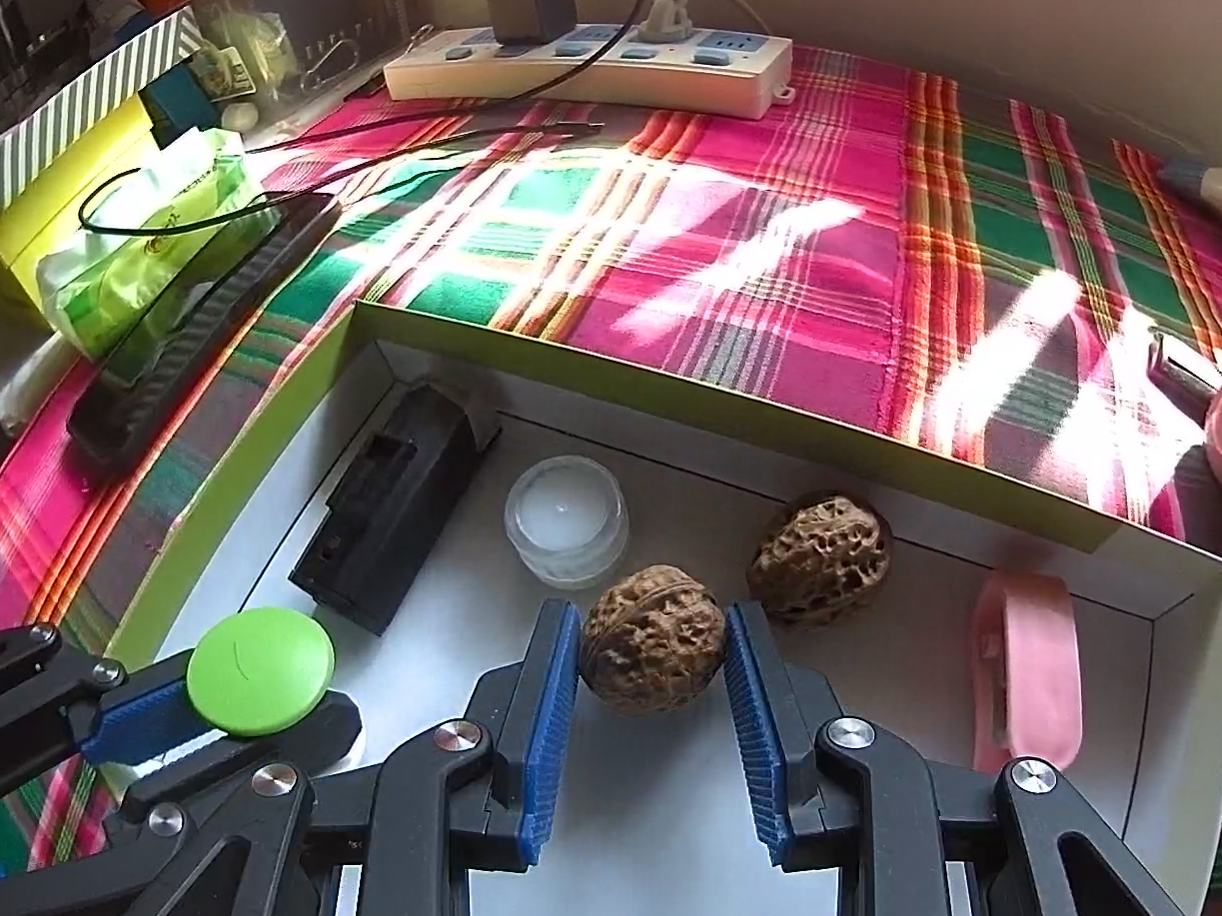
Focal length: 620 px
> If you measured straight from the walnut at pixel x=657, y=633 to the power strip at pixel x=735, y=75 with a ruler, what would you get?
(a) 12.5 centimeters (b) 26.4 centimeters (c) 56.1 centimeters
b
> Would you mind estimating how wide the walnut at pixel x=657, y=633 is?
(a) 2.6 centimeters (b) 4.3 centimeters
a
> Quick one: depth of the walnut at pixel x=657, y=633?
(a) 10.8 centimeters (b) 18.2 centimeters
a
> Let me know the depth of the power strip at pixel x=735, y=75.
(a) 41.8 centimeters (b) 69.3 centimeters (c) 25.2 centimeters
c
